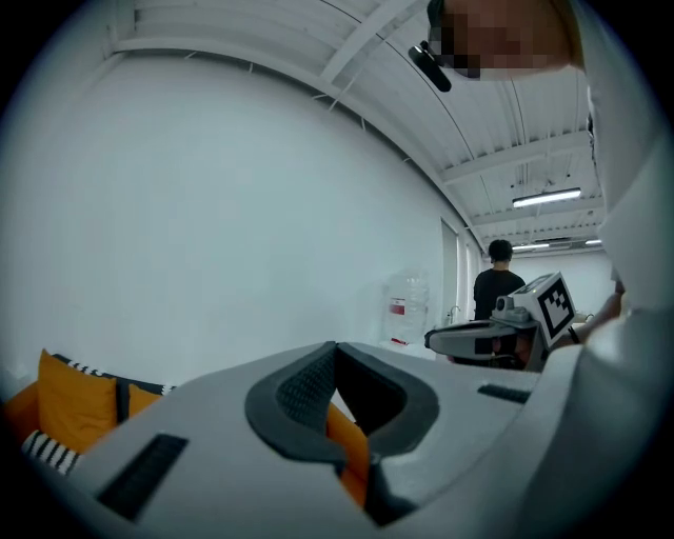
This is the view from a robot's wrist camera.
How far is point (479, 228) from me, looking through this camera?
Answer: 141.6 inches.
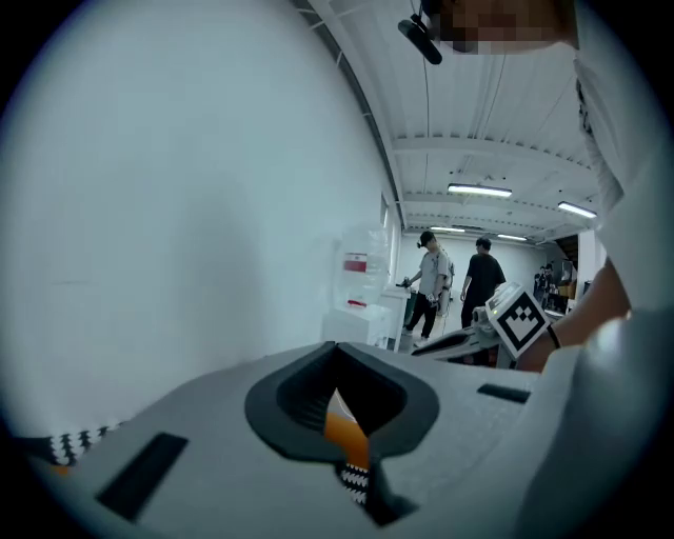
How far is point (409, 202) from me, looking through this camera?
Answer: 161.9 inches.
